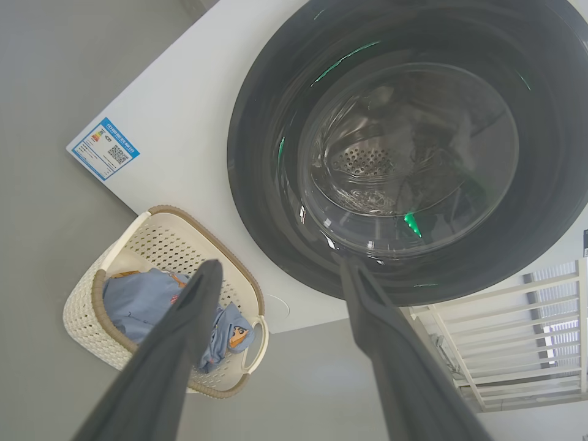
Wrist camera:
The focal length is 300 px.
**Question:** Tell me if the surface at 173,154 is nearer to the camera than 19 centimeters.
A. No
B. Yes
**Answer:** A.

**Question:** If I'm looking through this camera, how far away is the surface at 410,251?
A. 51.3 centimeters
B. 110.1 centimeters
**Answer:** A.

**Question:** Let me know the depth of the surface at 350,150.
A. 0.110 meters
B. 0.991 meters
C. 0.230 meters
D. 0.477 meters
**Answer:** D.

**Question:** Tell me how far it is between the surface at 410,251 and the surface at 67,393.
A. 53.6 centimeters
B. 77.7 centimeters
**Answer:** A.

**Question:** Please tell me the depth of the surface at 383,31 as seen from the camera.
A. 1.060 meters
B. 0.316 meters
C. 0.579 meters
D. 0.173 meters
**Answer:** B.

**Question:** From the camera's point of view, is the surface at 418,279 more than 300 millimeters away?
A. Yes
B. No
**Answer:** A.

